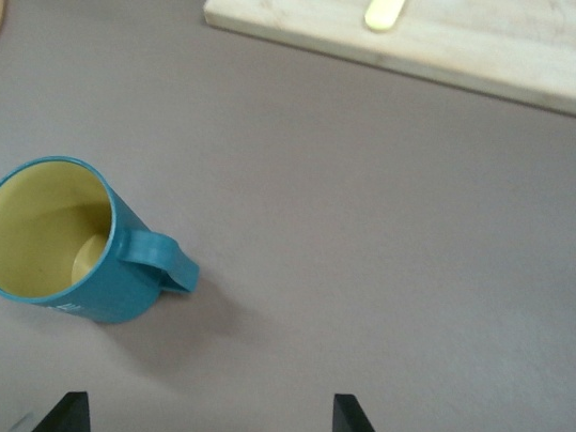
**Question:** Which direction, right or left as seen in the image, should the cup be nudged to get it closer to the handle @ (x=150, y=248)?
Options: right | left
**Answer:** right

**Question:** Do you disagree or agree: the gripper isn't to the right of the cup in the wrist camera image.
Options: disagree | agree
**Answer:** disagree

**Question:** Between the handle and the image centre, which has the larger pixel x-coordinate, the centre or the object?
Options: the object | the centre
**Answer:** the centre

